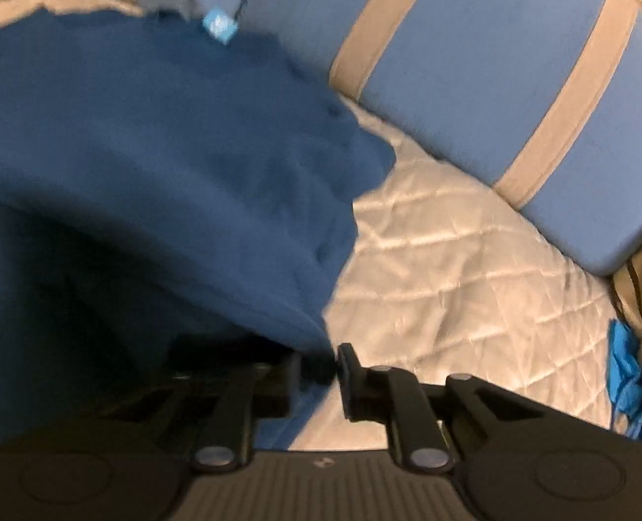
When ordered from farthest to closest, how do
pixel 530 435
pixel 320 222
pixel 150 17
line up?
pixel 150 17 > pixel 320 222 > pixel 530 435

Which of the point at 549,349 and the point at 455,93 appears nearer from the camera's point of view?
the point at 549,349

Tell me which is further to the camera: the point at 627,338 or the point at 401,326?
the point at 627,338

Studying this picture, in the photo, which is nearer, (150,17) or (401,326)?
(401,326)

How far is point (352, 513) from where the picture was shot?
4.4cm

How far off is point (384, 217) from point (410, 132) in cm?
14.2

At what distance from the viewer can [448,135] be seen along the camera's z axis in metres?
0.354

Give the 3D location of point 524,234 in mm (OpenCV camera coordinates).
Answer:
(202, -26, 326)

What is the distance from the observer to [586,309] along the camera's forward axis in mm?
313

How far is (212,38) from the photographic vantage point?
0.344 m

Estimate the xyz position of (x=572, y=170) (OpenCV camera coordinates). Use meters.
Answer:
(0.263, -0.095, 0.311)

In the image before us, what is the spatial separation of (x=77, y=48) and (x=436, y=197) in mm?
364

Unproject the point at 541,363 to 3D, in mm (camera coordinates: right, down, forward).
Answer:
(170, 79, 240)

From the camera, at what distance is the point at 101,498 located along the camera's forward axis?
40mm

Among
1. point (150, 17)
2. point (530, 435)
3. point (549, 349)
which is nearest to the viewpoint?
point (530, 435)

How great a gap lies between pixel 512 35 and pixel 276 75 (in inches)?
9.55

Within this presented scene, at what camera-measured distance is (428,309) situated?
0.236 meters

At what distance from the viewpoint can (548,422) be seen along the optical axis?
0.060 meters

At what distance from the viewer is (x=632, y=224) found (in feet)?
0.995

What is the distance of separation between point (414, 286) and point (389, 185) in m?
0.102

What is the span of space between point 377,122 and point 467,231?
16.2cm

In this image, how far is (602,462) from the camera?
0.043m

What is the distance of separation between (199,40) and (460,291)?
36.1 centimetres
